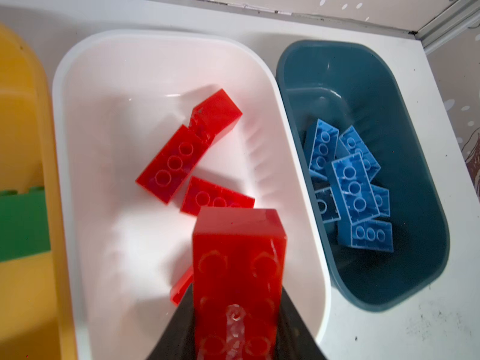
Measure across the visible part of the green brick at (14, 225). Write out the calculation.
Physical size ≈ 3.9 cm
Edge pixels: (11, 193), (18, 258)
Apparent size = sqrt((18 - 11)^2 + (258 - 193)^2) = 65 px
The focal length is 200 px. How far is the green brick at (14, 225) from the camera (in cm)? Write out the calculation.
Distance = focal length * physical size / apparent size = 200 * 3.9 / 65 = 12.0 cm
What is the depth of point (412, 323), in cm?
25.7
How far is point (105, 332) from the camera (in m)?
0.120
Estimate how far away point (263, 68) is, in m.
0.181
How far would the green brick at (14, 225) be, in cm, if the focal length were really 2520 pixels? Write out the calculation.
Distance = focal length * physical size / apparent size = 2520 * 3.9 / 65 = 151.2 cm
